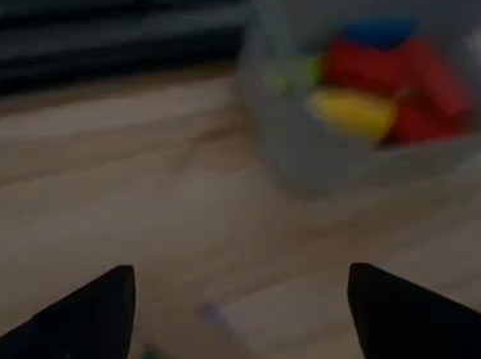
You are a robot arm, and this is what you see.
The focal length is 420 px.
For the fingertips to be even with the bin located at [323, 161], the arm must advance 15.7 cm.
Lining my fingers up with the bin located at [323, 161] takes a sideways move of 6.1 cm to the right.
